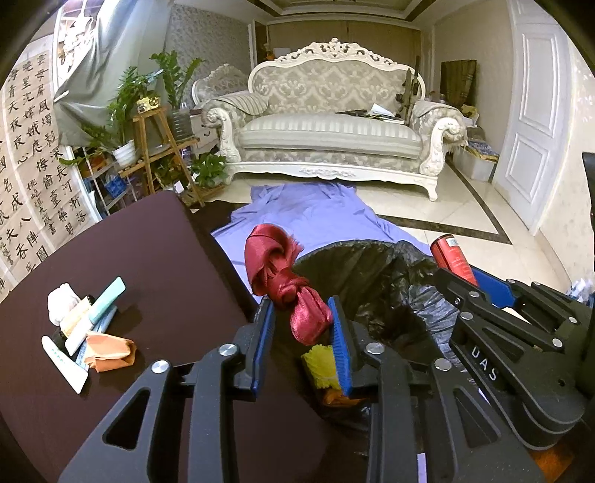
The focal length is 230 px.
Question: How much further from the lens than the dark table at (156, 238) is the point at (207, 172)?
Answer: 1.14 m.

